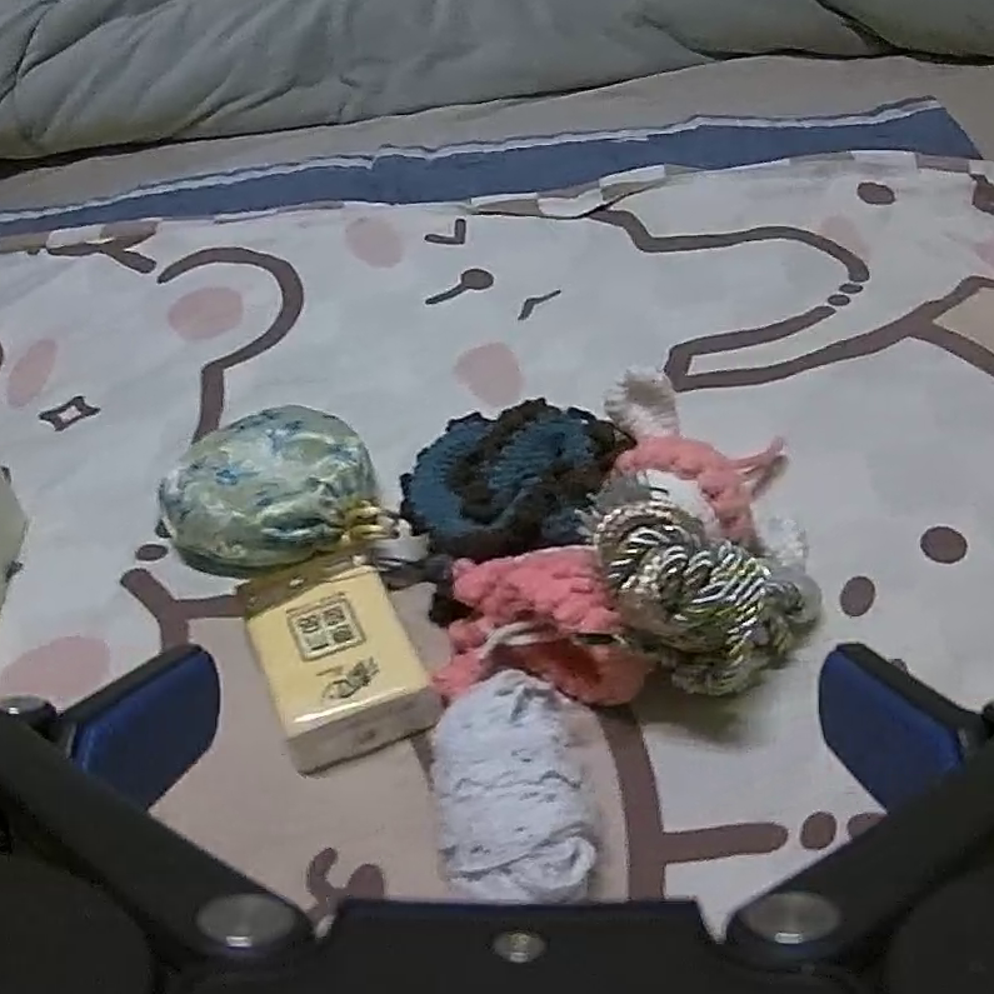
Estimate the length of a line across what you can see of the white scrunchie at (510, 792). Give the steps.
Actual size: about 4.5 cm
Edge pixels: (433, 798), (586, 780)
Size in pixels = sqrt((586 - 433)^2 + (798 - 780)^2) = 154 px
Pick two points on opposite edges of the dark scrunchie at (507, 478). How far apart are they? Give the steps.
Actual size: about 8.1 cm
Edge pixels: (402, 499), (617, 459)
Size in pixels = sqrt((617 - 402)^2 + (499 - 459)^2) = 219 px
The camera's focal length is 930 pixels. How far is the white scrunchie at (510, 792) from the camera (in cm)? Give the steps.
Depth = focal length * actual size / size in pixels = 930 * 4.5 / 154 = 27.2 cm
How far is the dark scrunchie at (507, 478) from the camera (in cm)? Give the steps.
Depth = focal length * actual size / size in pixels = 930 * 8.1 / 219 = 34.4 cm
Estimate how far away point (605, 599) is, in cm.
28.9
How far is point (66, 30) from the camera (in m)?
0.64
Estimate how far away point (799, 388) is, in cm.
40.9
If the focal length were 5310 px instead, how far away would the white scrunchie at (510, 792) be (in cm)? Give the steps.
Depth = focal length * actual size / size in pixels = 5310 * 4.5 / 154 = 155.2 cm
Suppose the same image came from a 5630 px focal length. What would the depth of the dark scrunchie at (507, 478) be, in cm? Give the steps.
Depth = focal length * actual size / size in pixels = 5630 * 8.1 / 219 = 208.2 cm
